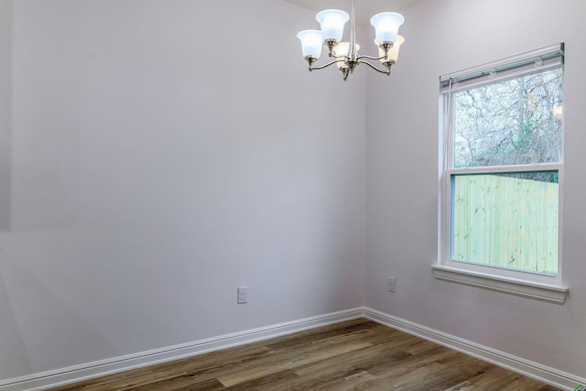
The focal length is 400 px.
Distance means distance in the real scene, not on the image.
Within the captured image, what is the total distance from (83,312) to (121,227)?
554 millimetres

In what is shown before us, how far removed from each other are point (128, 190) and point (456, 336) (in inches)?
99.6

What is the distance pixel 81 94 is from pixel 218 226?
1215 mm

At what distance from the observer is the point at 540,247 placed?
247cm

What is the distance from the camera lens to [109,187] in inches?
99.5

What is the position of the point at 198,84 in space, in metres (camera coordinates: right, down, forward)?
(-0.67, -0.79, 2.84)

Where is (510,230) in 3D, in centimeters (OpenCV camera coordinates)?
(148, 24, 266)

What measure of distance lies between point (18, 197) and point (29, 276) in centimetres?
46

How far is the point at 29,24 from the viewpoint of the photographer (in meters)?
2.30

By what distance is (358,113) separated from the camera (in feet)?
12.0

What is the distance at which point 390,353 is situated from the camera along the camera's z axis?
283cm

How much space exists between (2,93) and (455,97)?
9.75 ft

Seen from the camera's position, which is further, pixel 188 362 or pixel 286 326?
pixel 286 326

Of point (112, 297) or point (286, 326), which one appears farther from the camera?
point (286, 326)

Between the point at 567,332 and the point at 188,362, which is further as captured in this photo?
the point at 188,362

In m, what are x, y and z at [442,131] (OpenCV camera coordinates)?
(1.16, -0.49, 3.05)

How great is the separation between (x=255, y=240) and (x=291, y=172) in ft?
2.07

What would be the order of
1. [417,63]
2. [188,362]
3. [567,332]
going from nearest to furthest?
[567,332] → [188,362] → [417,63]

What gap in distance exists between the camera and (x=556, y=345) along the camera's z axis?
2328 millimetres

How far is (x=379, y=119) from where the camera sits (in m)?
3.55

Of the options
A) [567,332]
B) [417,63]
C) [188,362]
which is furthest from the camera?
[417,63]

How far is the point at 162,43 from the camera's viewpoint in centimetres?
271

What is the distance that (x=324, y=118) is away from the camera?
3454mm
